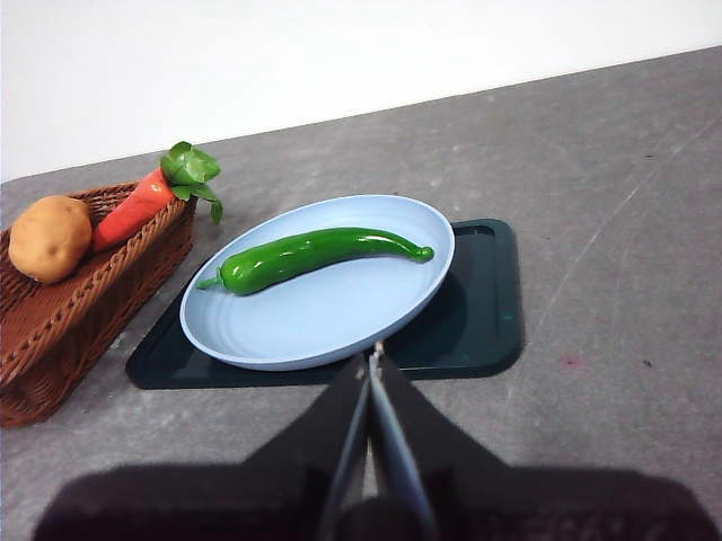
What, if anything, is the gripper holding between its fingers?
Nothing

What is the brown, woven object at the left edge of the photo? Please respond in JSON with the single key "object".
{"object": "wicker basket"}

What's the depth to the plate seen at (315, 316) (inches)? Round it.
14 inches

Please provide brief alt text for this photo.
Green pepper on a pale blue plate beside a basket

